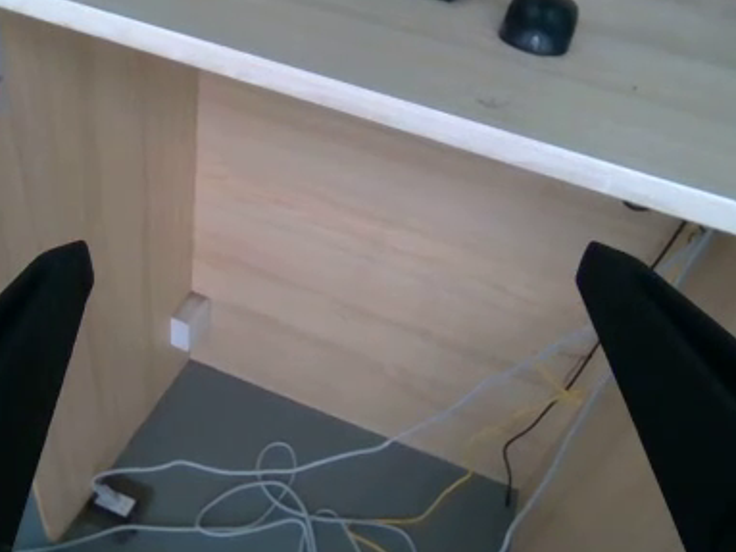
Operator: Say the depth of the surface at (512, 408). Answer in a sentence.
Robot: Looking through the camera, the surface at (512, 408) is about 1.201 m away.
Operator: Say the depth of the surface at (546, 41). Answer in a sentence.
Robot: Looking through the camera, the surface at (546, 41) is about 0.442 m away.
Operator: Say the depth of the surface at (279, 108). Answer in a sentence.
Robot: Looking through the camera, the surface at (279, 108) is about 0.935 m away.
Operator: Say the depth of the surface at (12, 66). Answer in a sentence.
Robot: Looking through the camera, the surface at (12, 66) is about 0.523 m away.
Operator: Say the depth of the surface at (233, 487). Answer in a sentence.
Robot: Looking through the camera, the surface at (233, 487) is about 1.196 m away.
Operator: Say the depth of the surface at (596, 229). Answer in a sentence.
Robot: Looking through the camera, the surface at (596, 229) is about 0.936 m away.
